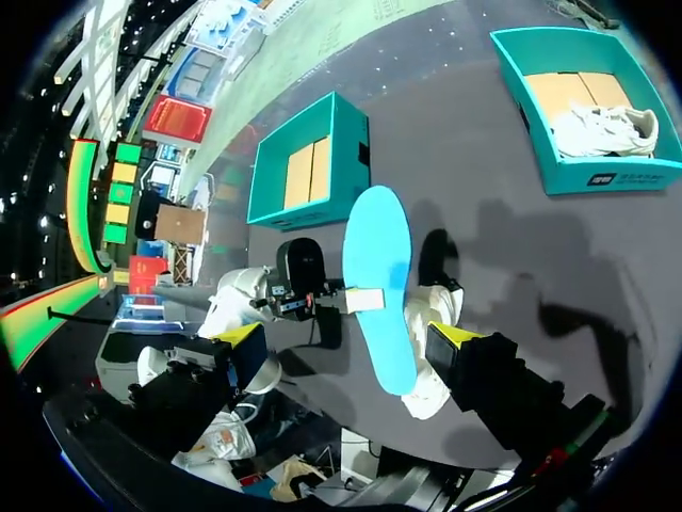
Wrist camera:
Which of the two, point (491, 221) or point (389, 182), is further from the camera?
Point (389, 182)
the depth at point (386, 284)?
0.239 metres
Give me the range from the camera to point (280, 249).
0.302 metres
How far is point (351, 175) from me, looking through this camera?
0.490 metres
